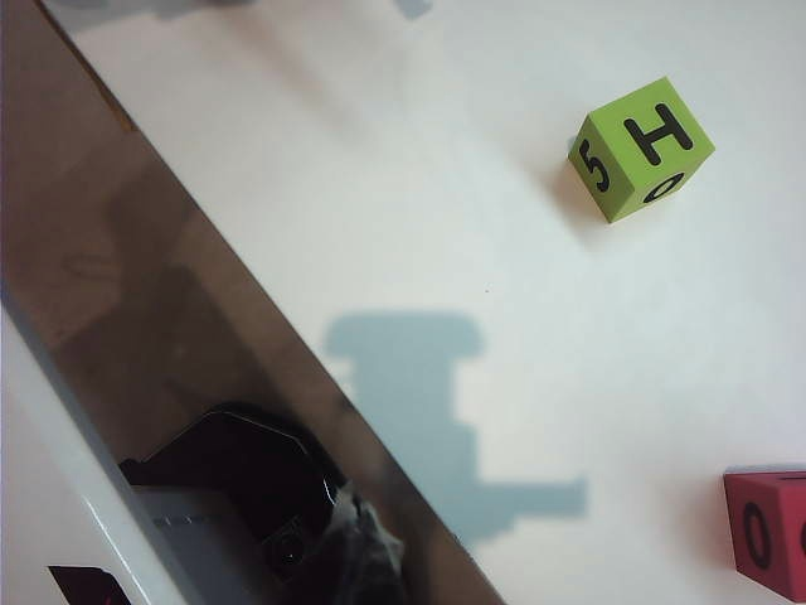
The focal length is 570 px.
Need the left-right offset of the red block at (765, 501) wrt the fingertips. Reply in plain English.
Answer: Taken left-right from the claw, the red block at (765, 501) is located 17.7 centimeters right.
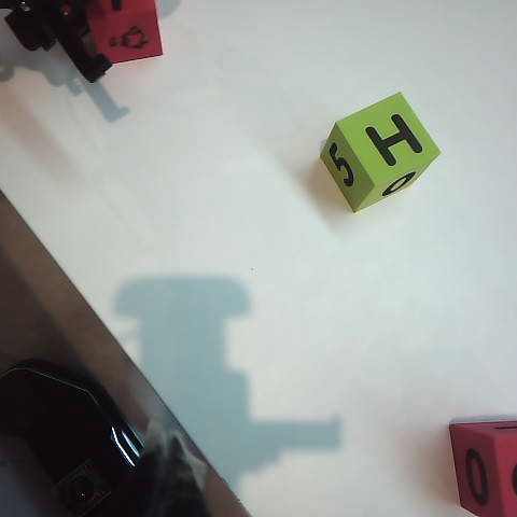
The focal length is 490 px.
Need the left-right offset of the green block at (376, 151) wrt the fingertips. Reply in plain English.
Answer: Taken left-right from the claw, the green block at (376, 151) is located 11.0 centimeters right.
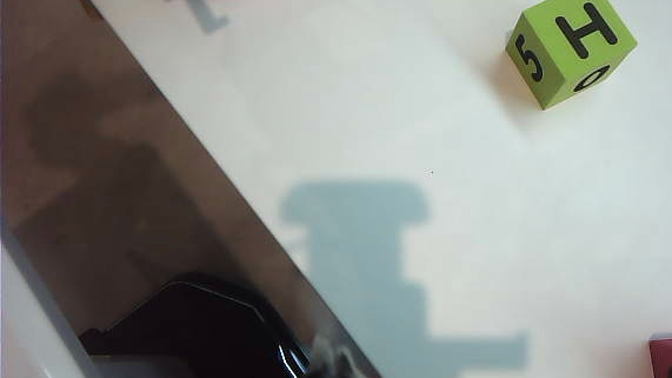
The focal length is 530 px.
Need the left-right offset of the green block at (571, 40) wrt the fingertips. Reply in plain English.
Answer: Taken left-right from the claw, the green block at (571, 40) is located 11.5 centimeters right.
